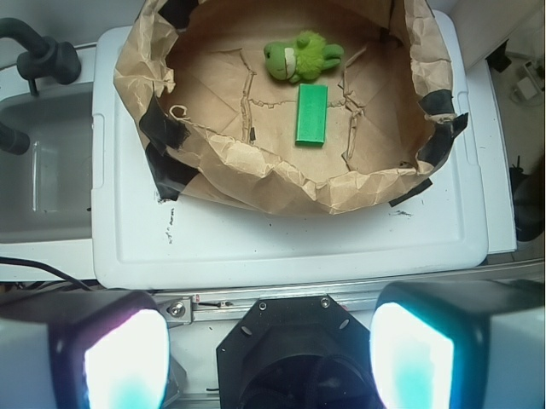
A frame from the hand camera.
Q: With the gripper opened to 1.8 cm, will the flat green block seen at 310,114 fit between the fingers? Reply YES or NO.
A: NO
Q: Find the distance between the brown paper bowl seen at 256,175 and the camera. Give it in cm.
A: 18.6 cm
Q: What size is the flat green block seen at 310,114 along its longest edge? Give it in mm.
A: 63 mm
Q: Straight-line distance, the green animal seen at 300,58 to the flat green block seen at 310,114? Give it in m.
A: 0.054 m
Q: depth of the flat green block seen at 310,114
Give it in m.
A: 0.282 m
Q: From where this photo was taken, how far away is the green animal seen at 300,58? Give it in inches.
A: 10.6 in
